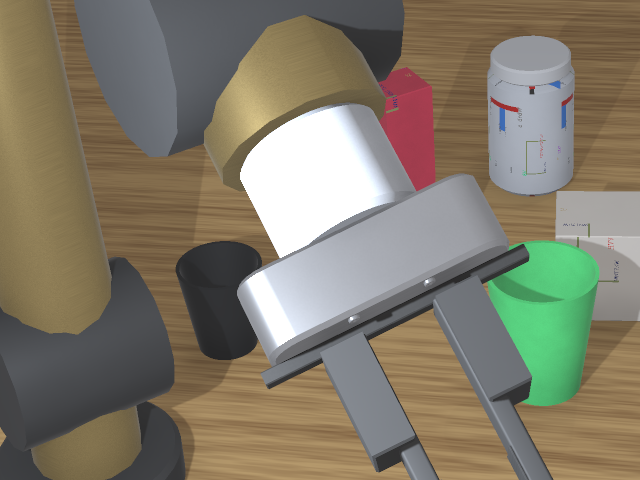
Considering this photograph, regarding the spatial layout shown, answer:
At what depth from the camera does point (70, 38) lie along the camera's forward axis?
186.8cm

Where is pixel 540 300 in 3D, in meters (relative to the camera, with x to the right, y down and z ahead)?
(0.168, 0.046, 1.314)

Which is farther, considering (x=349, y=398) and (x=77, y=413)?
(x=77, y=413)

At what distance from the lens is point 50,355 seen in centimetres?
113.2

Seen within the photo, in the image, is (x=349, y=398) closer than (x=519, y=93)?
Yes

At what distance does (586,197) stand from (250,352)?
0.972 ft

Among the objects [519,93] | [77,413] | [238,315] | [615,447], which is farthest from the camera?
[519,93]

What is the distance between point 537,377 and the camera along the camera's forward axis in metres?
1.27

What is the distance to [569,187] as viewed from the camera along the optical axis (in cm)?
154.6

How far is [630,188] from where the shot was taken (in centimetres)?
153.7

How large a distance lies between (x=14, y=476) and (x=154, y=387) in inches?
4.99

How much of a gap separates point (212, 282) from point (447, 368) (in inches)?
7.96

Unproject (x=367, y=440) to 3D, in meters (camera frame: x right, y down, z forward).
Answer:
(0.019, 0.079, 0.677)

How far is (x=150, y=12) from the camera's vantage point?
694 mm

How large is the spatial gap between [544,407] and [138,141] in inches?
24.04

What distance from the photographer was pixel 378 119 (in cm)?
75.3

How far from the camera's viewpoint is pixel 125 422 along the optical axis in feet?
3.93
